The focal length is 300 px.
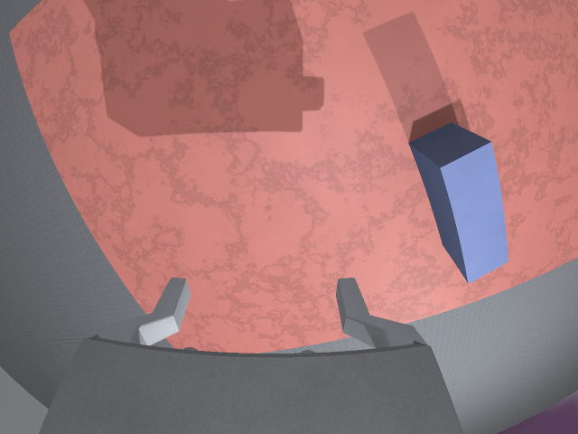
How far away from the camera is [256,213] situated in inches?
12.04

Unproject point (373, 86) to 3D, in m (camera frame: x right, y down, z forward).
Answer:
(0.076, -0.117, 0.241)

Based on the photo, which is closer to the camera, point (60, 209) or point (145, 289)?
point (145, 289)

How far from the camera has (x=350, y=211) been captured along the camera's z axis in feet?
0.99

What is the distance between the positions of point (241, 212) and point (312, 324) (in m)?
0.19

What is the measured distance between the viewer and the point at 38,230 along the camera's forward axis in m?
1.09

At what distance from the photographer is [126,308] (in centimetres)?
130.2

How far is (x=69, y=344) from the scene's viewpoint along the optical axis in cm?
155.4

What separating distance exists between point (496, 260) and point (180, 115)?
0.34 m

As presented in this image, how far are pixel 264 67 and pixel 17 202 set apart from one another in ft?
4.97

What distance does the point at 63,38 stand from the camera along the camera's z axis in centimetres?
20.8

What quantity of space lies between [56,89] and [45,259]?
1437 mm

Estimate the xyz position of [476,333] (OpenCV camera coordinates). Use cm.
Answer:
(107.8, 66.7, 137.9)

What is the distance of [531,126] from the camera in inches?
9.67

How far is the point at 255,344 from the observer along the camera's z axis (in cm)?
41.3

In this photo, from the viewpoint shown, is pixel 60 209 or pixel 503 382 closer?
pixel 60 209

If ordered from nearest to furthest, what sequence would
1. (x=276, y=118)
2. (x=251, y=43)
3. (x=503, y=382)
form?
(x=251, y=43)
(x=276, y=118)
(x=503, y=382)

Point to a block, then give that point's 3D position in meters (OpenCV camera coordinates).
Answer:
[464, 197], at (0.144, -0.016, 0.214)
